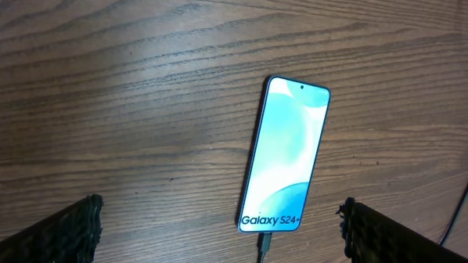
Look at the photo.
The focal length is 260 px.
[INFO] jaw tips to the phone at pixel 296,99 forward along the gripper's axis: 16.0 cm.
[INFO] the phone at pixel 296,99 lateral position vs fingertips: Right: 7.0 cm.
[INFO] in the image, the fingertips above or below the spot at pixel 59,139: Below.
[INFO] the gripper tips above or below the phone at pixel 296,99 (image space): Below.
